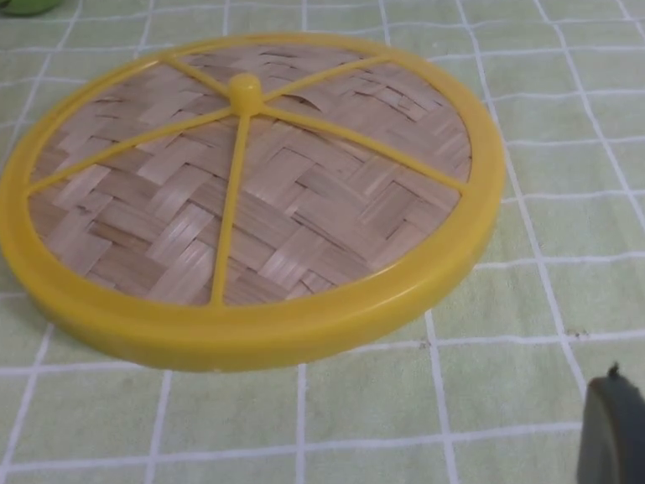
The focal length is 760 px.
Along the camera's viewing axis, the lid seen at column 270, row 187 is 30.5 cm out.
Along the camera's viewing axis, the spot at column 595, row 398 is 10.1 cm out.
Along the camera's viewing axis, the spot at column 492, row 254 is 31.0 cm out.
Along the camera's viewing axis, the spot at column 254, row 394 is 26.8 cm out.
